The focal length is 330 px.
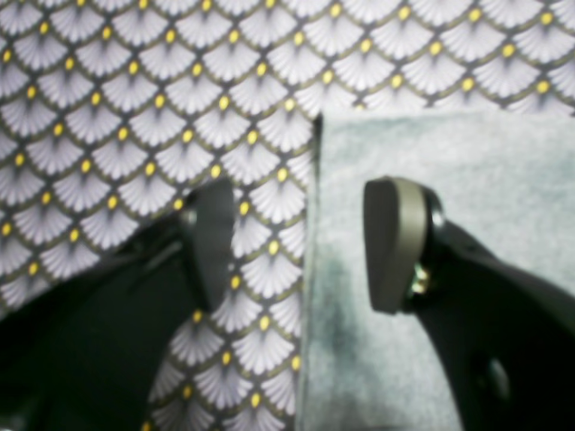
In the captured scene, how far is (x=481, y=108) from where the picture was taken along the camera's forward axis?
6.85 inches

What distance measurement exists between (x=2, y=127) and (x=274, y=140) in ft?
0.553

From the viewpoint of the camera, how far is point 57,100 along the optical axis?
20.2cm

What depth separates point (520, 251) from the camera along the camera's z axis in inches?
6.42

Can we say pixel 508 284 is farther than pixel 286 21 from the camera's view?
No

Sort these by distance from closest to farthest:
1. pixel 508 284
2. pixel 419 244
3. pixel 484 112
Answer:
pixel 508 284 < pixel 419 244 < pixel 484 112

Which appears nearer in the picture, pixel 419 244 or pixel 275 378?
pixel 419 244

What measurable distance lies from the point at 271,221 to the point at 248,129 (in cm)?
5.4

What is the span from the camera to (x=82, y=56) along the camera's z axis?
0.203m

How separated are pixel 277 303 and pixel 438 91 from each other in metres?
0.147

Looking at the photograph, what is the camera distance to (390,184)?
9.2 centimetres

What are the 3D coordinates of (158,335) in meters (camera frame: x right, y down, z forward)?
(-0.031, 0.029, 0.080)

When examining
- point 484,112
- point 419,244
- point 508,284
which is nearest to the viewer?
point 508,284

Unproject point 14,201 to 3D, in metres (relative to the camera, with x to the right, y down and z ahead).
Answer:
(-0.163, -0.008, 0.200)

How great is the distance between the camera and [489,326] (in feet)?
0.213

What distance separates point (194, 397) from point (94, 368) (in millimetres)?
137

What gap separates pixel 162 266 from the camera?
3.12 inches

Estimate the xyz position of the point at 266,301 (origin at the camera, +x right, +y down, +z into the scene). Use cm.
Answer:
(-1.1, 4.7, 17.8)

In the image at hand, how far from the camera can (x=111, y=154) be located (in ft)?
0.641

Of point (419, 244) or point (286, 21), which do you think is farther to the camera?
point (286, 21)

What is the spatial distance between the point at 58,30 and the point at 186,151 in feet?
0.376

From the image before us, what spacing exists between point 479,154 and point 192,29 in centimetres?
17.9

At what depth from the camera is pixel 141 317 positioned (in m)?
0.073
